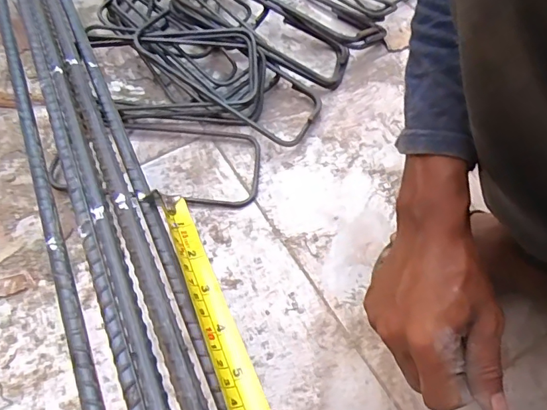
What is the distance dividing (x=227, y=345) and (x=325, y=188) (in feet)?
1.111

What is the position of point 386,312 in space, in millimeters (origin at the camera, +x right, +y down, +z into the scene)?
(75, 72, 323)

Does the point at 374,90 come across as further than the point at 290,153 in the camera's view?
Yes

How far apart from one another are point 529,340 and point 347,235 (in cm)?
20.3

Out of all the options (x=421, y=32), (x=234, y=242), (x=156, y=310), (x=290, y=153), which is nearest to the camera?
(x=156, y=310)

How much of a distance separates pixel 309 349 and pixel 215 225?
169 mm

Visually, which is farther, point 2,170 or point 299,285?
point 2,170

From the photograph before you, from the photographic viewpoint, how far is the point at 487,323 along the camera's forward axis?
0.312 m

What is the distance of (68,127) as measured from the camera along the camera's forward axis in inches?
13.51

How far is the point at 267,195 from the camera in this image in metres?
0.560

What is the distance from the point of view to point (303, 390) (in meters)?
0.453

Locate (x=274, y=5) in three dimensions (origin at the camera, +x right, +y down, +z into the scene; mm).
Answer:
(1, -292, 668)

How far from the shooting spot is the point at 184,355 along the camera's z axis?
256 millimetres

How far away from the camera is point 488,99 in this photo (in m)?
0.263

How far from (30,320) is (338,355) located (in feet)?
1.027

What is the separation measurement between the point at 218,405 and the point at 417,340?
12.9 centimetres

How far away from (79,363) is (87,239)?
7.9 cm

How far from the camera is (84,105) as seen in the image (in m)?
0.350

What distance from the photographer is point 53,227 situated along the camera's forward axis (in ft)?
0.994

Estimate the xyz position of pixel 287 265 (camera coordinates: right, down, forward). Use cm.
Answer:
(1.4, 6.5, 51.5)

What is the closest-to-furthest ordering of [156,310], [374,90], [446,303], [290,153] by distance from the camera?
[156,310] < [446,303] < [290,153] < [374,90]

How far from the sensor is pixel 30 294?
1.605 ft
